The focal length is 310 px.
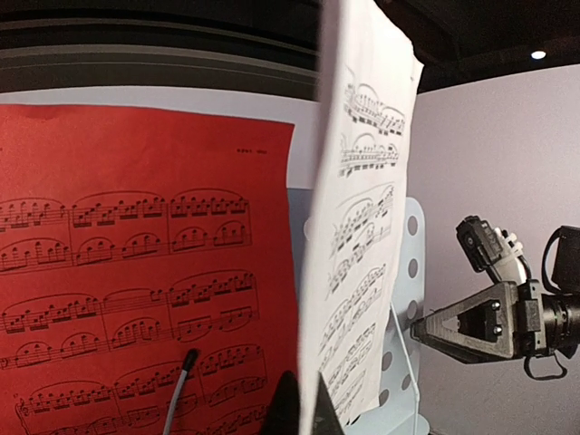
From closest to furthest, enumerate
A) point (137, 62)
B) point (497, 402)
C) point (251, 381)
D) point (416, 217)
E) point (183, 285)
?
point (183, 285), point (251, 381), point (416, 217), point (497, 402), point (137, 62)

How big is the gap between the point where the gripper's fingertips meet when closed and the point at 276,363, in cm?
10.2

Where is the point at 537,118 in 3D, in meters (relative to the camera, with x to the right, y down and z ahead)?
(0.488, -0.221, 0.462)

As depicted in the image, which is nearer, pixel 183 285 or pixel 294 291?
pixel 183 285

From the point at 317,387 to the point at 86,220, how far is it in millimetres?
123

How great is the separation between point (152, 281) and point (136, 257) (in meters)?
0.015

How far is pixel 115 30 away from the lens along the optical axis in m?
1.427

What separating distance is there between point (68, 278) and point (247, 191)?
111 mm

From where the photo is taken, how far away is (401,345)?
278 mm

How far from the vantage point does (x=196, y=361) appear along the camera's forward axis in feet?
0.505

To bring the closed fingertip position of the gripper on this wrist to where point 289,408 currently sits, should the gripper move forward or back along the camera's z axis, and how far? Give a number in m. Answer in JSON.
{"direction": "back", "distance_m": 0.024}

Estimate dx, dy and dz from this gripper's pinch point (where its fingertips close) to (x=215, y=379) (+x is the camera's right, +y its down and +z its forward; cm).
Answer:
(-5.0, 3.8, 6.9)

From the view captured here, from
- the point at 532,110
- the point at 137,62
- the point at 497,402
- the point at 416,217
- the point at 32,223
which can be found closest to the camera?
the point at 32,223

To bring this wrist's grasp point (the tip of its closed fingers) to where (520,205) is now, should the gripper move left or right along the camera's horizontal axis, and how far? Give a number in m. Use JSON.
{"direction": "right", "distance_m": 0.469}

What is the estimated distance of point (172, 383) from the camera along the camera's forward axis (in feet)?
0.481

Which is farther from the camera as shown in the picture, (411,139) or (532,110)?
(411,139)

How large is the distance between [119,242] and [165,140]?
5.6 cm

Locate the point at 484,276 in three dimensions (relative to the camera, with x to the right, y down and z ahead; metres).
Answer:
(0.439, 0.118, 0.622)

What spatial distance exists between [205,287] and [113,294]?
5.1 centimetres

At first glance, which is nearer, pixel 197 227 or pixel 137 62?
pixel 197 227

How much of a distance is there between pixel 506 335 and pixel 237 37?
241.9 centimetres

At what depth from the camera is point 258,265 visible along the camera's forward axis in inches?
7.19

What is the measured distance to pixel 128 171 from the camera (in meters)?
0.132

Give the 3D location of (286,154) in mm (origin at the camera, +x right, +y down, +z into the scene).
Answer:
(-7, -46, 191)

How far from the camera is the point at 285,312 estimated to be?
192mm

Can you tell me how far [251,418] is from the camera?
0.568 feet

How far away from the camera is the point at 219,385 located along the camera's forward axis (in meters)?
0.164
